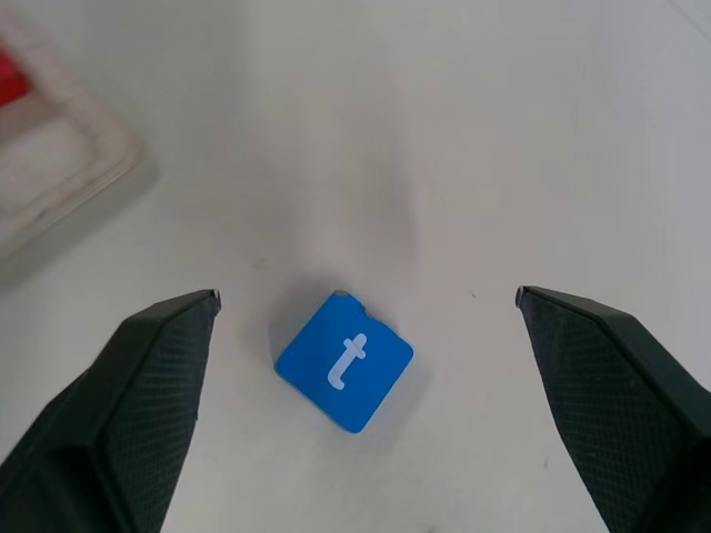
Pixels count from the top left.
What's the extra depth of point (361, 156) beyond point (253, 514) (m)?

0.044

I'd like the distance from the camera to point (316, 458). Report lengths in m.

0.134

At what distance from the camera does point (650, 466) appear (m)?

0.060

